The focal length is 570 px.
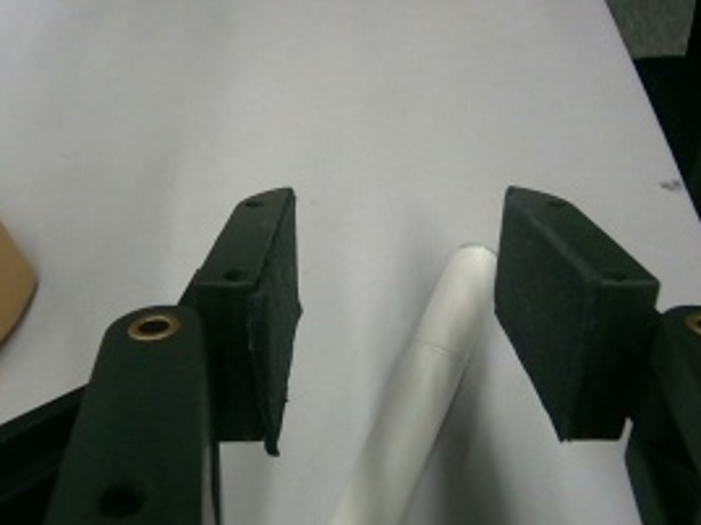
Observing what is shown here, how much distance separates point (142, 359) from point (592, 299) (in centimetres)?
5.5

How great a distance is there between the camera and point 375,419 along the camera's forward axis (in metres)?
0.124

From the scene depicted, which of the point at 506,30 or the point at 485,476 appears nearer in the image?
the point at 485,476

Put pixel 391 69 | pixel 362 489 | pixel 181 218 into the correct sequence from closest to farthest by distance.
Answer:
pixel 362 489 < pixel 181 218 < pixel 391 69

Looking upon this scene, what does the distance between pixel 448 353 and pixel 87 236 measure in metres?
0.106

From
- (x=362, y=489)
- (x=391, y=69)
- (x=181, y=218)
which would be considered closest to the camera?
(x=362, y=489)

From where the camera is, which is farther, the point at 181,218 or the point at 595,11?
the point at 595,11

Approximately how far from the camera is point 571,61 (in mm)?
171

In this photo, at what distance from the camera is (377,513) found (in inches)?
4.27

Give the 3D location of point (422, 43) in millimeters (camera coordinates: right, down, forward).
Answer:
(23, -71, 183)

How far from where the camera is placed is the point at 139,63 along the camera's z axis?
196 mm

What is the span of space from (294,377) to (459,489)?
0.143 ft

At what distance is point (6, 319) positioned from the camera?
0.140 meters

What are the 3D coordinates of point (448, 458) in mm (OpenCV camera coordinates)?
(21, 41, 118)

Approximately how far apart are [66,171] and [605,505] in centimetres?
16.9

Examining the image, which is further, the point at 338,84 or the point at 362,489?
the point at 338,84

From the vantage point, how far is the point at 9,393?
0.454 ft

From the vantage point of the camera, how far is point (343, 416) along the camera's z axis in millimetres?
125

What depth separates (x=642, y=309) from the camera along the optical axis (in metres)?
0.071

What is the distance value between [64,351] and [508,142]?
0.130 metres

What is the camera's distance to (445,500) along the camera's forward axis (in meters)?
0.114

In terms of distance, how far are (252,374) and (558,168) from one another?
10.9 cm

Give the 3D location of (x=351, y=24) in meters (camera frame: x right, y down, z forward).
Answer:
(0.001, -0.081, 0.192)
